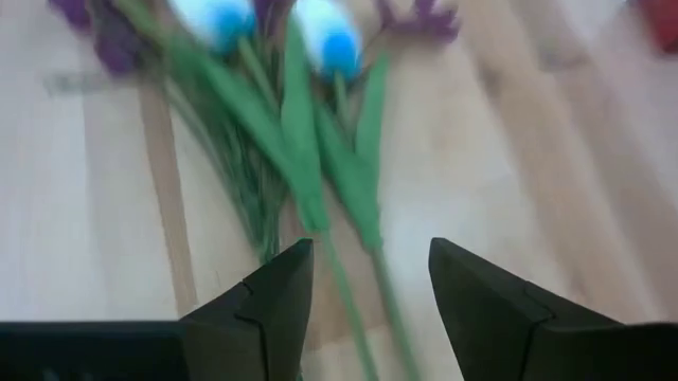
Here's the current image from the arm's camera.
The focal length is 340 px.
Input: So is the white-blue tulip near (331, 33) left of the fingers, or right of them?
Output: left
Input: What's the image-vertical offset of the white-blue tulip near (331, 33) from the gripper's line in the wrist camera? I need it in millimetres. A rough figure will do. Use signs: + is down.
Output: -69
Input: How far back from the lens is the white-blue tulip near (331, 33)? I need it in millimetres. A rough figure will do.
Output: 165
